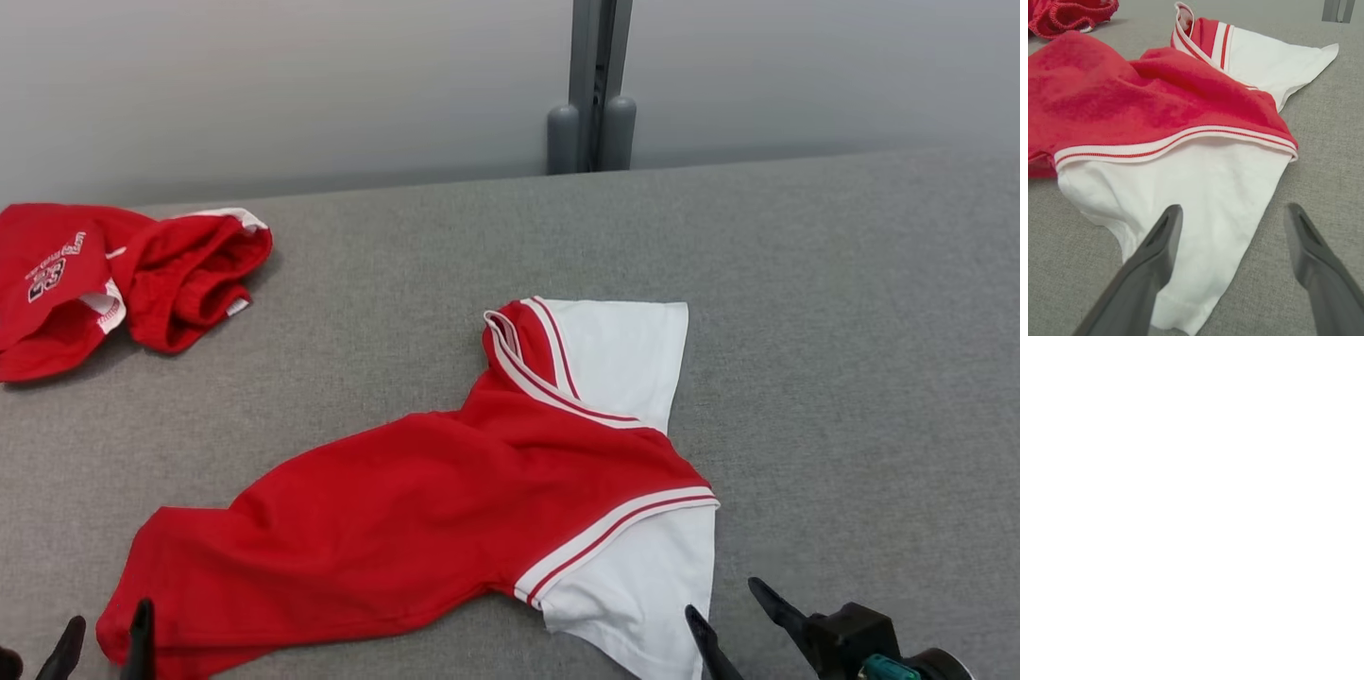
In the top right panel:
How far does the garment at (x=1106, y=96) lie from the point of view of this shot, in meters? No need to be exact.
0.20 metres
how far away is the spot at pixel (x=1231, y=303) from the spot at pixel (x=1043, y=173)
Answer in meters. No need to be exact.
0.17 metres
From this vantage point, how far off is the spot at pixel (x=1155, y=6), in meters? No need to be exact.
0.76 metres
